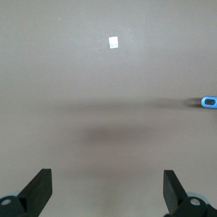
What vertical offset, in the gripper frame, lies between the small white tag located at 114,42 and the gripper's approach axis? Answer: 19.9 cm up
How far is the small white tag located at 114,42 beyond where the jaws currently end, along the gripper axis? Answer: 39.9 cm
